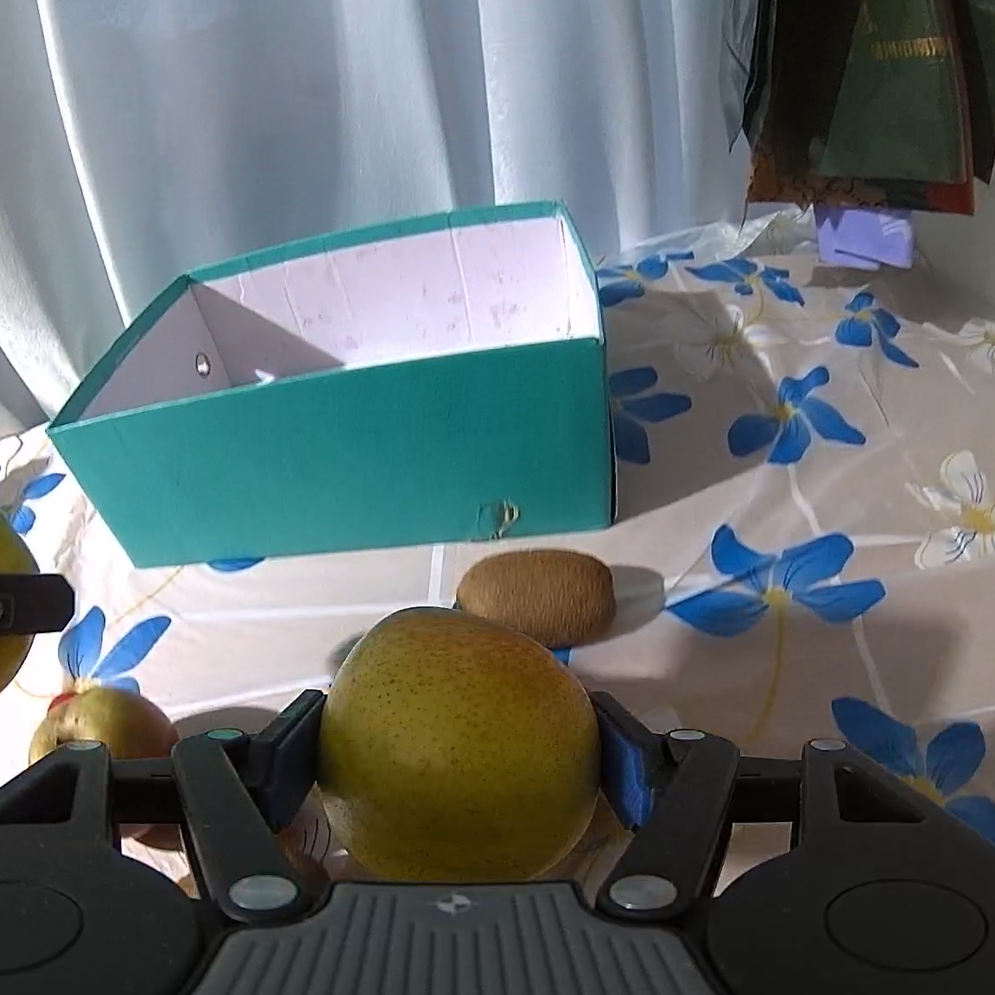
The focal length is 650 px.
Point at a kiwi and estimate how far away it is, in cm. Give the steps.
Pixel: (557, 598)
Edge pixels: (478, 562), (612, 620)
Size in pixels = sqrt((612 - 478)^2 + (620 - 562)^2) = 146 px
Physical size ≈ 6.1 cm
Depth = focal length * physical size / size in pixels = 650 * 6.1 / 146 = 27.2 cm
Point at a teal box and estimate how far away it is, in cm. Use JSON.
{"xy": [399, 383], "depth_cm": 25.9}
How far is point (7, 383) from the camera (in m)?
0.521
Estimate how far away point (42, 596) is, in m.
0.151
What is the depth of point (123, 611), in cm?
34.3
